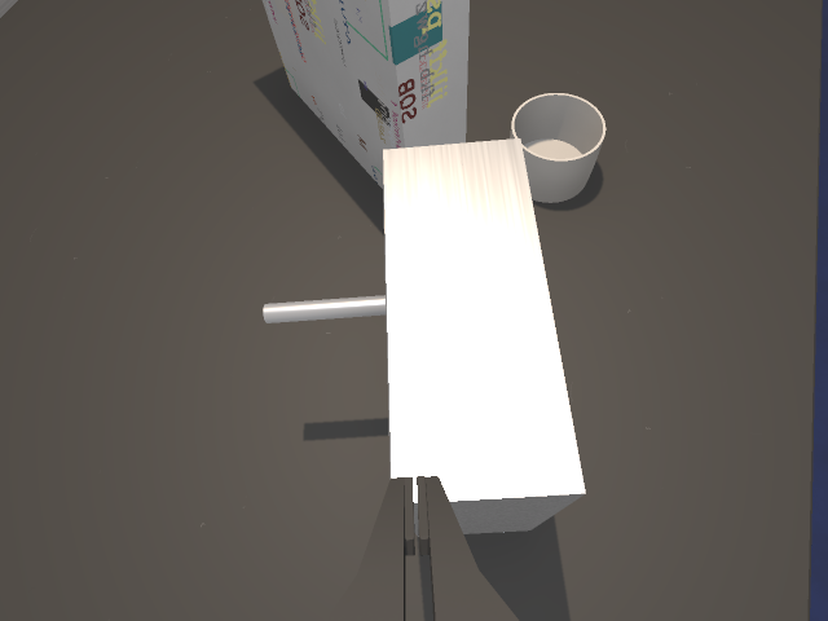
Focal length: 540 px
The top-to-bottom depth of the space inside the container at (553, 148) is 3.8 centimetres.
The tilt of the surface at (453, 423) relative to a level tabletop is 0 deg.
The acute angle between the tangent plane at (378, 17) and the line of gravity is 0 deg.
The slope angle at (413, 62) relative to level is 90 deg.
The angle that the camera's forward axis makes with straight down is 27 deg.
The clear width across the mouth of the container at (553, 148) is 5.5 centimetres.
